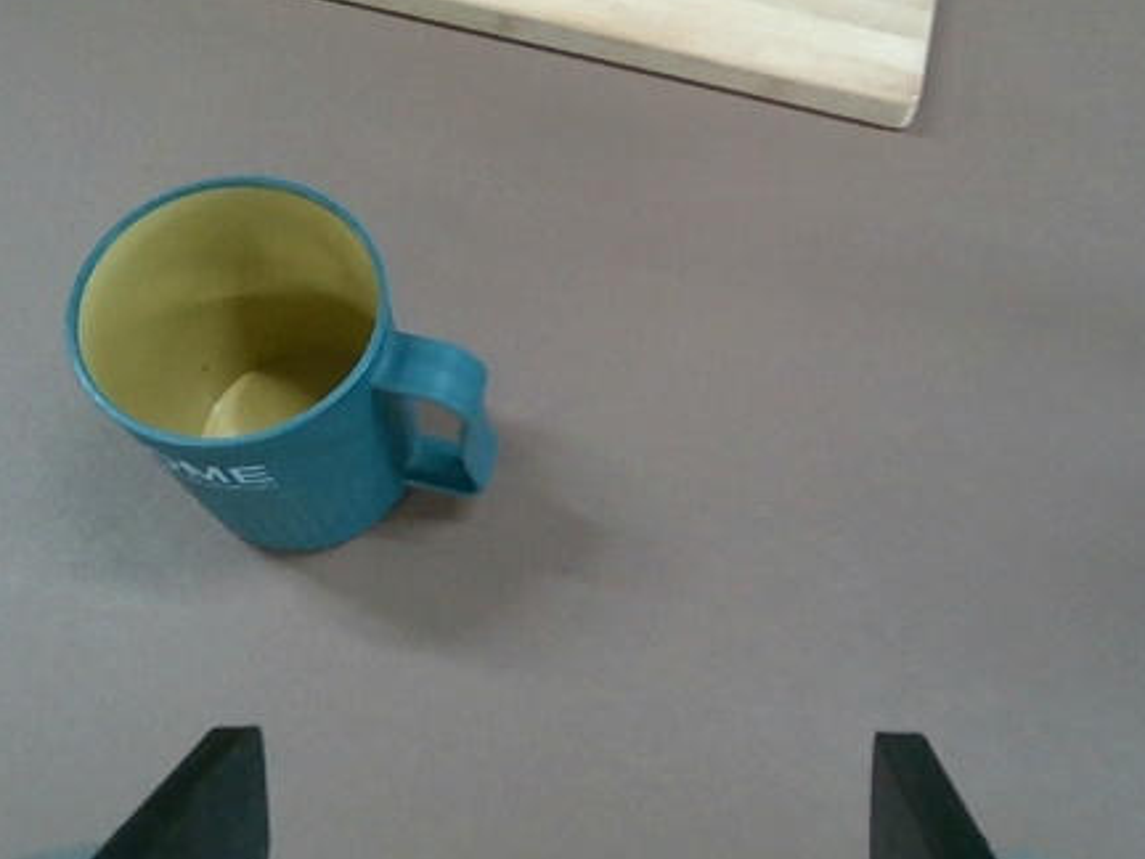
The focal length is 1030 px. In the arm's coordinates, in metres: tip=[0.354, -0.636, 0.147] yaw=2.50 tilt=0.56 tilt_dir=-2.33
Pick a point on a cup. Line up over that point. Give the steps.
Cup: pixel (234, 338)
Where the gripper would land: (568, 852)
Gap right in the picture ≈ -0.113 m
Gap up in the picture ≈ 0.158 m
Picture right, in the arm's axes = (cos(yaw), sin(yaw)) = (cos(2.50), sin(2.50)) = (-0.801, 0.598)
Picture up, in the arm's axes = (-sin(yaw), cos(yaw)) = (-0.598, -0.801)
Move = gap right × picture right + gap up × picture up = -0.113 × (-0.801, 0.598) + 0.158 × (-0.598, -0.801) = (-0.004, -0.194) m
Target = tip + move = (0.354, -0.636) + (-0.004, -0.194) = (0.350, -0.830) m
Distance to move = √((-0.004)² + (-0.194)²) = 0.194 m
Lined up before moving (within 0.02 m)? 0.194 ≥ 0.02, so no
